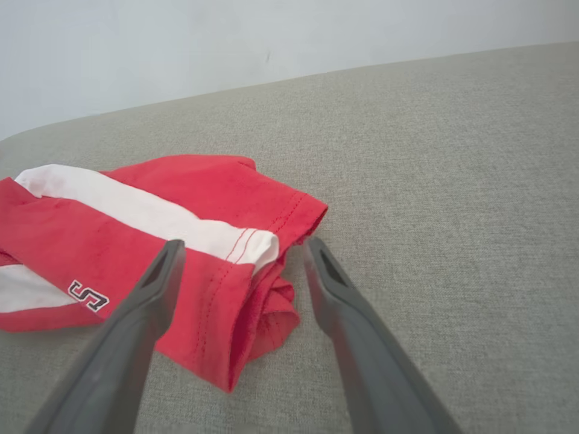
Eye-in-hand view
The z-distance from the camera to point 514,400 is 0.130 m.
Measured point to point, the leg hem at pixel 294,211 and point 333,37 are 0.498 m apart.
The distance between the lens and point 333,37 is 0.544 m.
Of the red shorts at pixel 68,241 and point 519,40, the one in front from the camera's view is the red shorts at pixel 68,241.
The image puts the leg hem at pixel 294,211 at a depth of 0.163 m.
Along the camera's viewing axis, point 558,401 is 0.127 m out.
